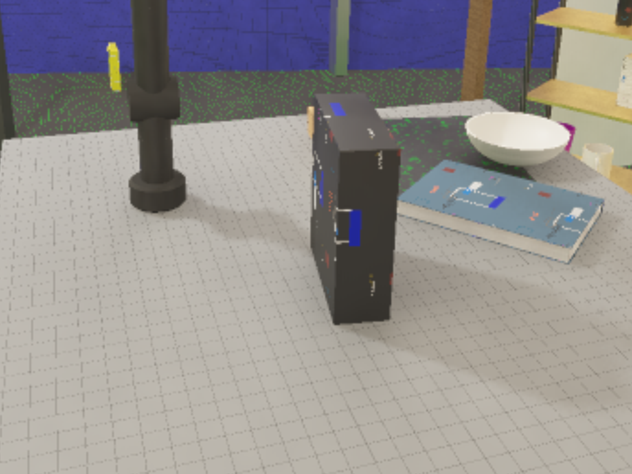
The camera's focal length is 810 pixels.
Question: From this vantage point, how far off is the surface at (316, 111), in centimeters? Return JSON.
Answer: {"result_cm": 87.1}

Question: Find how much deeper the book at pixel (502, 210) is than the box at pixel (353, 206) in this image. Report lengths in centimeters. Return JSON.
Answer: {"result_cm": 24.6}

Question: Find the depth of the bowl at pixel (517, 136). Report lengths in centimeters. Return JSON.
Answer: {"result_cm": 127.2}

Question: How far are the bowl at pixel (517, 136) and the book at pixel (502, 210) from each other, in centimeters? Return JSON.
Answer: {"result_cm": 29.1}

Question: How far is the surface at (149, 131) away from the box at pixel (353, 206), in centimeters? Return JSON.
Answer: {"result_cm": 34.9}

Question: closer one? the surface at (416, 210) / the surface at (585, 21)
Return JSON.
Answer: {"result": "surface at (416, 210)"}

